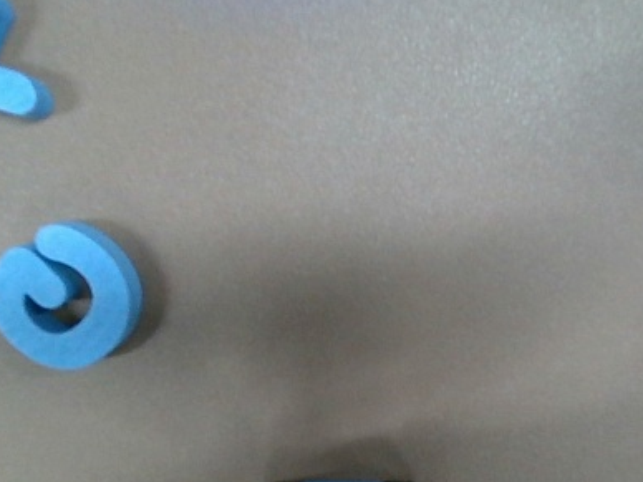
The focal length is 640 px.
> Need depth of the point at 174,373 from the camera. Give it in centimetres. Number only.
15.2
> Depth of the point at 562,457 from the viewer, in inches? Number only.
5.7
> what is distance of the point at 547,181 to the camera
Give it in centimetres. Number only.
14.1
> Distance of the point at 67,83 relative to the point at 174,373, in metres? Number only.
0.069
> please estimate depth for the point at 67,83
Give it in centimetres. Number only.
14.9
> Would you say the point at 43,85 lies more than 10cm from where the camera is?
Yes
